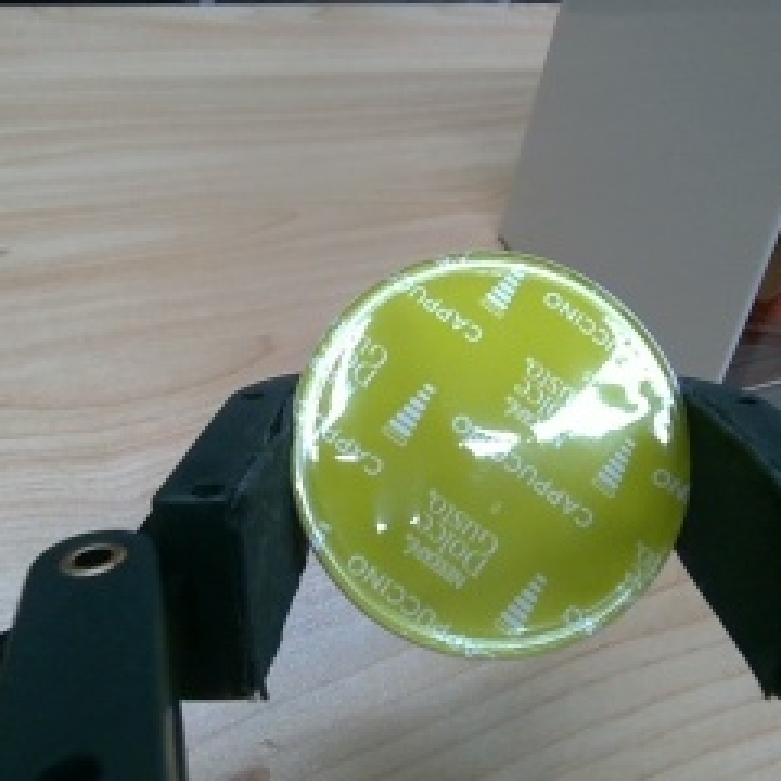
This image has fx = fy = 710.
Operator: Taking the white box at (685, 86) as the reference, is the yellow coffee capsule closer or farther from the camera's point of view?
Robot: closer
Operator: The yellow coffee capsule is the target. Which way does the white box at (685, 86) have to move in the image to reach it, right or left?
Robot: left
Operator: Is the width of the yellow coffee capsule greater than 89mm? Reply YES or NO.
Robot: NO
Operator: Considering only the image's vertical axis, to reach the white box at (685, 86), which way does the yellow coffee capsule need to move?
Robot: up
